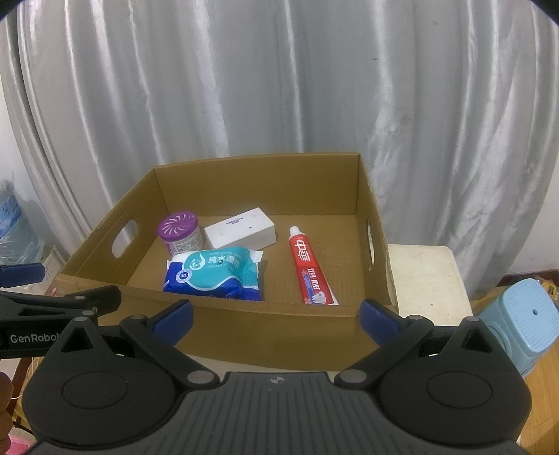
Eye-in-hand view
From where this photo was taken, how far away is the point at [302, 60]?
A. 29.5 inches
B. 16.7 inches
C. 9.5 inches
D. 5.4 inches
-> B
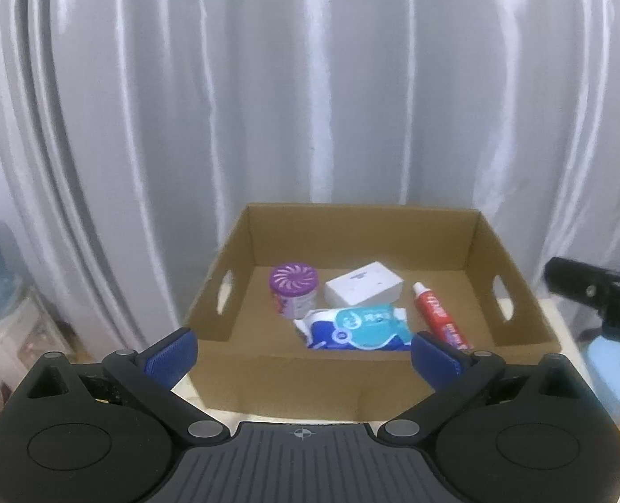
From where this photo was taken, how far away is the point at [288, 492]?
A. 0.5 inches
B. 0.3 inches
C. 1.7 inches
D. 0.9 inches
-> C
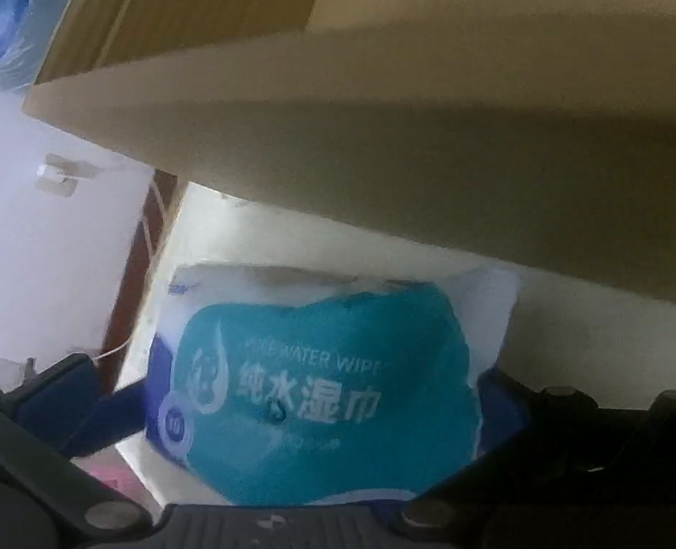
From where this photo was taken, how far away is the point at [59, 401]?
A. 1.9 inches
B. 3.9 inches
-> B
